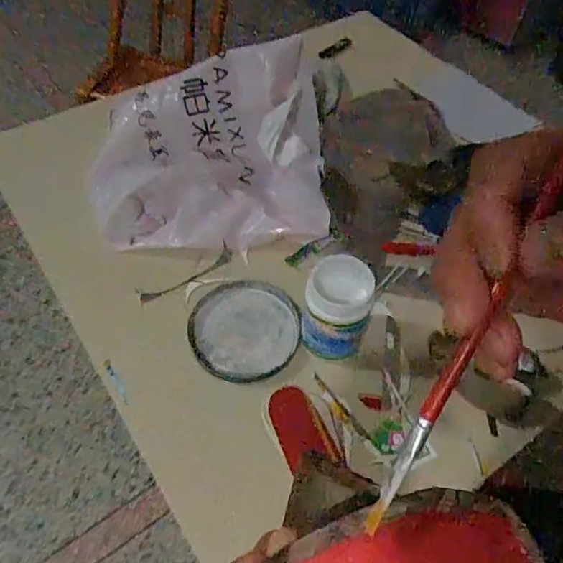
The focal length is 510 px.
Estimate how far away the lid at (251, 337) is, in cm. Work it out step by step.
Opposite edges: (187, 332), (301, 333)
Real size ≈ 13.5 cm
Size in the image = √((301 - 187)² + (333 - 332)²) = 114 px
Depth = focal length · real size / size in the image = 510 · 13.5 / 114 = 60.4 cm
